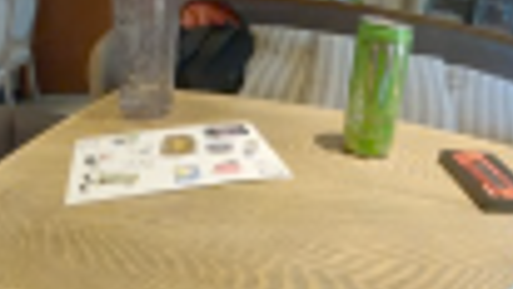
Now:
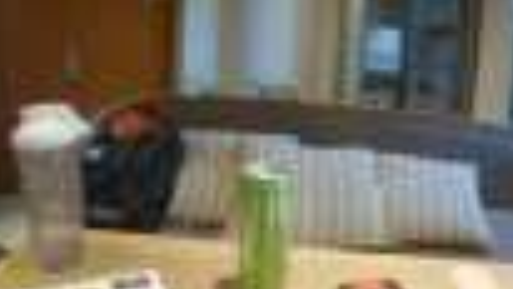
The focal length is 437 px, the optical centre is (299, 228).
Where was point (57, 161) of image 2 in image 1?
[157, 5]
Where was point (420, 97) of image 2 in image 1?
[487, 23]
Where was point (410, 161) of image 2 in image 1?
[482, 77]
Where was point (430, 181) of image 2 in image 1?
[501, 97]
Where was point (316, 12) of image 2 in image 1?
out of view
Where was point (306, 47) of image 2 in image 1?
out of view
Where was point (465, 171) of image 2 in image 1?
out of view
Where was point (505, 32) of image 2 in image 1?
out of view
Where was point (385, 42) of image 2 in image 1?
out of view
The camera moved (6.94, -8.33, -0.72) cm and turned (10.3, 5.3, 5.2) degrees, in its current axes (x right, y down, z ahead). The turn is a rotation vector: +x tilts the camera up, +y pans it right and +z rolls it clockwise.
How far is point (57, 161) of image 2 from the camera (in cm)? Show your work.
Same point in image 1: (157, 5)
Lens distortion: too large to triangulate
Estimated depth ≈ 48.1 cm
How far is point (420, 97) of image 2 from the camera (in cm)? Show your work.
Same point in image 1: (487, 23)
Lens distortion: too large to triangulate
Estimated depth ≈ 264.8 cm
